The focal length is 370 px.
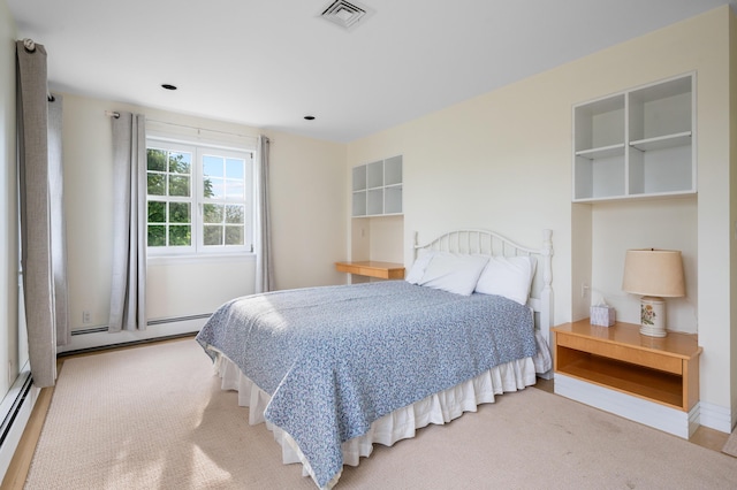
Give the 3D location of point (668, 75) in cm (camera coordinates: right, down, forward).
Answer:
(188, -107, 229)

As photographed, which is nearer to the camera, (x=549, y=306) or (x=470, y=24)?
(x=470, y=24)

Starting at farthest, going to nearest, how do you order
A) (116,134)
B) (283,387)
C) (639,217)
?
(116,134), (639,217), (283,387)

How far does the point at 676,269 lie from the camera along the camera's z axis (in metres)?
2.22

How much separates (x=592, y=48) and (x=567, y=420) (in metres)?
2.50

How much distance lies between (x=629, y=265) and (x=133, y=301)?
4.25 meters

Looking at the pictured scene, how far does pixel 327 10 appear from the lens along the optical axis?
2.15m

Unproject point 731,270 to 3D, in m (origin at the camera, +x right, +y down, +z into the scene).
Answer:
(2.06, 0.15, 2.07)

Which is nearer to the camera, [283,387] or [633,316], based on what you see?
[283,387]

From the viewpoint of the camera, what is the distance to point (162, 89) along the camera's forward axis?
3297 millimetres

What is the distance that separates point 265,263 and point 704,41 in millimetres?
4170

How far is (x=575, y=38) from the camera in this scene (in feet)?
7.98

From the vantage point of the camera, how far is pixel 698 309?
2176 mm

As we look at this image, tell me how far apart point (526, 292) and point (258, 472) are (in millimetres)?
2155

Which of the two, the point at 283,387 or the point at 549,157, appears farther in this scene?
the point at 549,157

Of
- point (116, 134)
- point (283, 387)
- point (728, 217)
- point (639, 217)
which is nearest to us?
point (283, 387)

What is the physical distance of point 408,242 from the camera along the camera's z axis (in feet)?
13.7

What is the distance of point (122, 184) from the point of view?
360 cm

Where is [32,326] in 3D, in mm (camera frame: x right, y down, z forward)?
(-2216, 536, 2410)

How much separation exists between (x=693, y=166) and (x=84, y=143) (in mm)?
4862

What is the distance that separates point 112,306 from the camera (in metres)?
3.58

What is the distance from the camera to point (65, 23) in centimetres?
230

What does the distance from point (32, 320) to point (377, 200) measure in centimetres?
357
